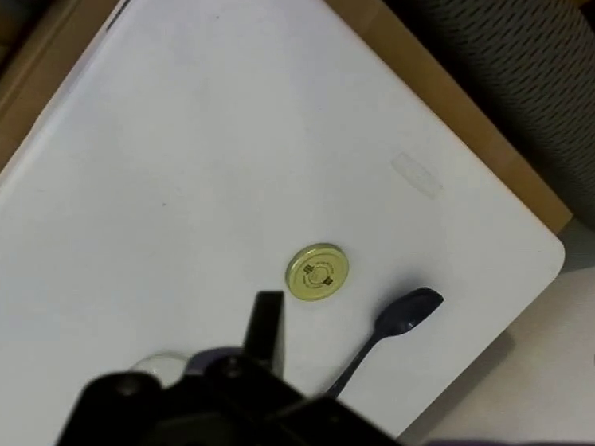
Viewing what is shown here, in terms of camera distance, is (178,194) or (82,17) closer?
(82,17)

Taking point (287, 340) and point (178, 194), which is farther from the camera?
point (287, 340)

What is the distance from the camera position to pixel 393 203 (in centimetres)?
59.5

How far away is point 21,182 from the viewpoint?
46.5 centimetres

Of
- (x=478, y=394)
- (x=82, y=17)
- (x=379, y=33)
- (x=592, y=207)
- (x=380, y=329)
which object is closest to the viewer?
(x=82, y=17)

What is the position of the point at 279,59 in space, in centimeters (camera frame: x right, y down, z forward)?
(-1.4, -13.1, 47.8)

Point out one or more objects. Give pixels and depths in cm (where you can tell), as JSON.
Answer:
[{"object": "spoon", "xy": [408, 313], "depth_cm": 67.0}, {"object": "jar", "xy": [161, 366]}]

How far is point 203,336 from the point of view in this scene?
597mm

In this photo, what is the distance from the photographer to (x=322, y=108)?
0.512 meters

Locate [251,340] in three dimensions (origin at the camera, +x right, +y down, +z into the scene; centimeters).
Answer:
(-1.0, 2.7, 13.2)

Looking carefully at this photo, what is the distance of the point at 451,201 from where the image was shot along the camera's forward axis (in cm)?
62.2

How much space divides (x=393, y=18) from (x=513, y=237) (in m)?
0.304

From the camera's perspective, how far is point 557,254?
733 mm

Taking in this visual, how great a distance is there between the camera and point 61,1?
468 mm

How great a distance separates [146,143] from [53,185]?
78 millimetres

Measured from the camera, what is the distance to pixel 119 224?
0.505 meters

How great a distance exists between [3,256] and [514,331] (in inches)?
32.88

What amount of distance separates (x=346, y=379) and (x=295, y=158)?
0.312 metres
